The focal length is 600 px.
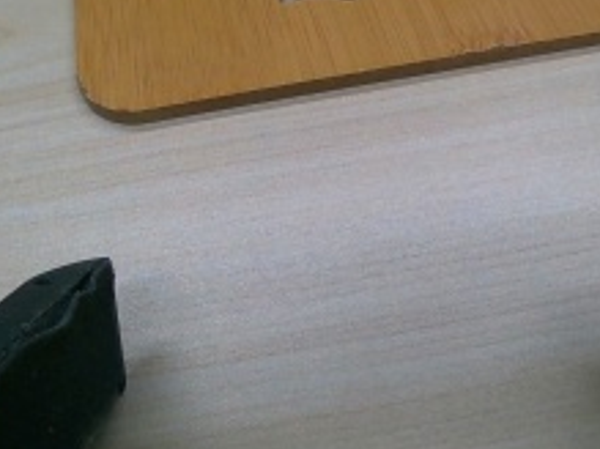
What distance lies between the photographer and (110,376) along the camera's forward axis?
8.8 cm

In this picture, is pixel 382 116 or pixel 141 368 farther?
pixel 382 116

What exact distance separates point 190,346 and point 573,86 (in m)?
0.099

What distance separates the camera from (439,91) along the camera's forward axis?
0.432 ft

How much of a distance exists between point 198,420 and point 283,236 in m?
0.037

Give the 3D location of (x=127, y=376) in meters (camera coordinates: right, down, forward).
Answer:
(-0.030, 0.027, 0.104)

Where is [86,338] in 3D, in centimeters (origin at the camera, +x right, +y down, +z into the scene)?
(-2.8, 1.5, 8.0)

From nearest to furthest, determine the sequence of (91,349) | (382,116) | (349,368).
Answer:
(91,349), (349,368), (382,116)

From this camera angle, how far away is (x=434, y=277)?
0.362ft

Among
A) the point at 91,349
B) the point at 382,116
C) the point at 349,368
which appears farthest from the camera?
the point at 382,116

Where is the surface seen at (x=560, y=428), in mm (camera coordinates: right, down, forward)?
(44, 34, 96)

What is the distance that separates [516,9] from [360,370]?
9.5 centimetres

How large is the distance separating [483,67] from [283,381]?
8.4 centimetres

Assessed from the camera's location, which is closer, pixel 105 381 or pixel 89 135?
pixel 105 381

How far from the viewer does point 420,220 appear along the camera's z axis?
0.382ft

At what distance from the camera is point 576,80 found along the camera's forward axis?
132mm

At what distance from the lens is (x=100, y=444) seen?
99mm

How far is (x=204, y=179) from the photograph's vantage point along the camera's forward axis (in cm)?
12.3

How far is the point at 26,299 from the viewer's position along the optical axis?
0.077 metres

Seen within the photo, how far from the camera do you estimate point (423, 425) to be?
97mm

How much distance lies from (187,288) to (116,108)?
45mm

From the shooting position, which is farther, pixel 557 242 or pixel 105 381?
pixel 557 242
